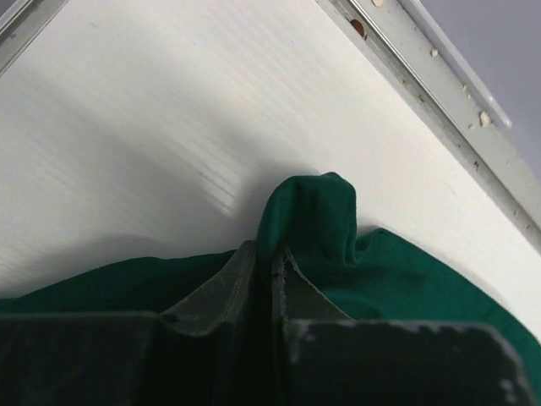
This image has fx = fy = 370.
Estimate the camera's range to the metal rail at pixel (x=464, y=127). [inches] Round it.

8 in

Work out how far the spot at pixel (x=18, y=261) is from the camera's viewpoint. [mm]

128 mm

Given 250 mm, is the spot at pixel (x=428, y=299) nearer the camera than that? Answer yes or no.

yes

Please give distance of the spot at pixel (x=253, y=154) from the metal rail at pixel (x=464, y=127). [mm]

127 mm

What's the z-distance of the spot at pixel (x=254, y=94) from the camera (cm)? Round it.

15 cm

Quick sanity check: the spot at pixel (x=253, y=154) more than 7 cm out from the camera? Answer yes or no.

yes

